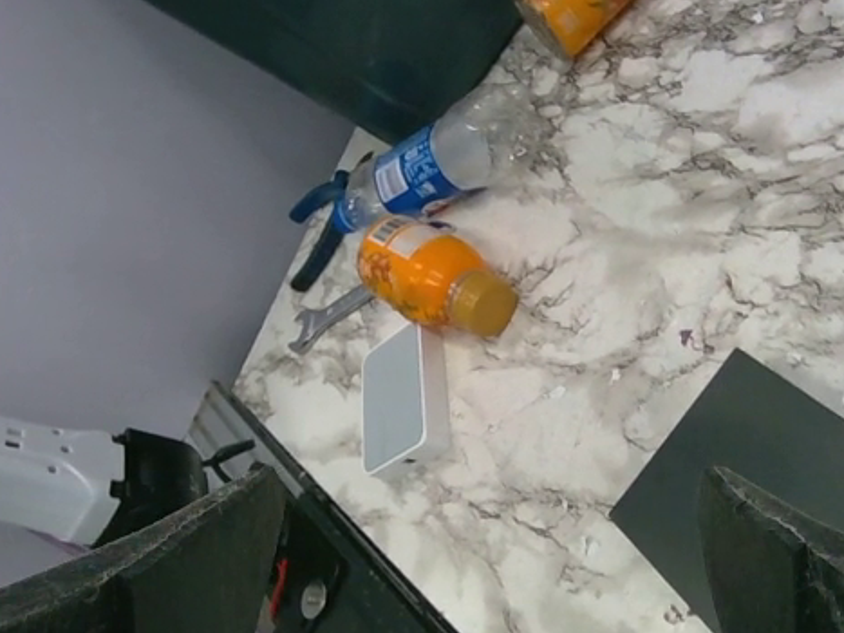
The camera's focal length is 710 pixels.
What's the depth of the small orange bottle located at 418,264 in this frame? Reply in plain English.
46.4 cm or so.
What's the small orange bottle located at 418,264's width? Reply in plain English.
6.3 cm wide.
